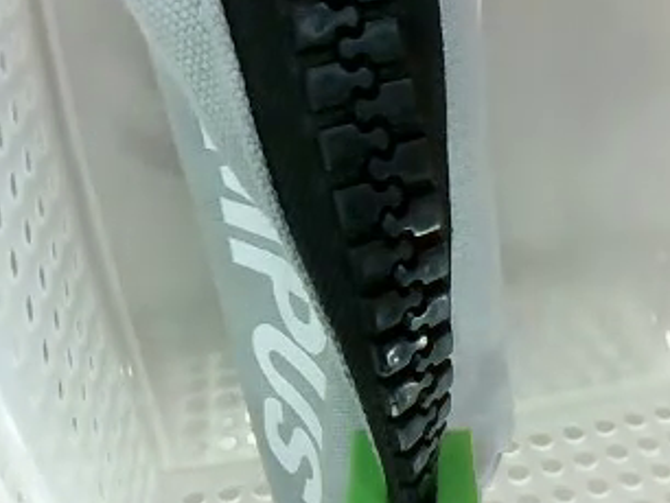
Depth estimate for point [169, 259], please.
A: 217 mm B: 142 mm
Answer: A
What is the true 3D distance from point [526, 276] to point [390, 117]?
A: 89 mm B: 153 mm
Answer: B
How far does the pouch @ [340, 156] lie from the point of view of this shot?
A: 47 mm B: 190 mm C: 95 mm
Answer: C
